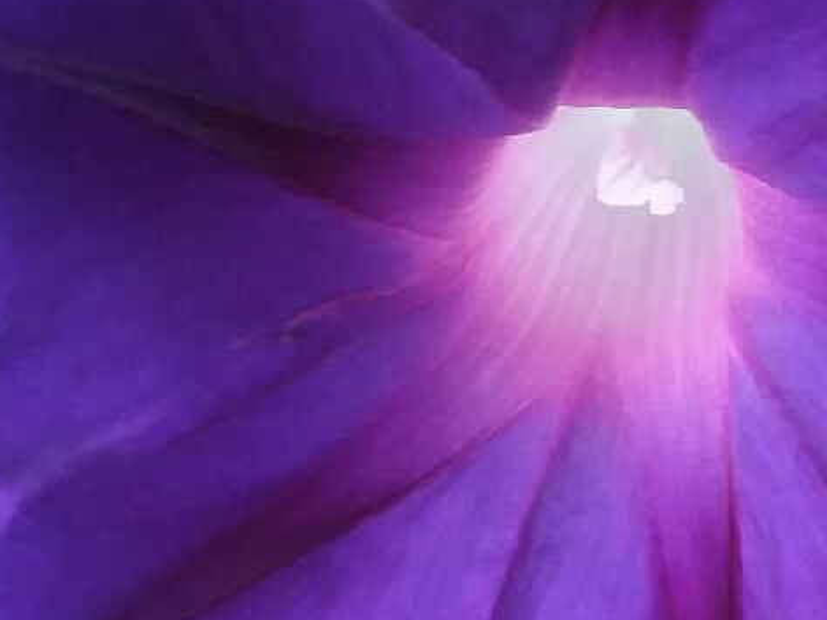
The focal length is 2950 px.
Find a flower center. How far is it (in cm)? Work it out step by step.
Position in the image: (611, 236)
Edge pixels: (499, 155), (722, 325)
Size in pixels = √((722 − 499)² + (325 − 155)²) = 280 px
True size ≈ 1.4 cm
Distance = focal length × true size / size in pixels = 2950 × 1.4 / 280 = 14.8 cm
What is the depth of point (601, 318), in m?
0.146
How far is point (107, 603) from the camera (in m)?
0.129
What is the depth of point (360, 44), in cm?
11.7
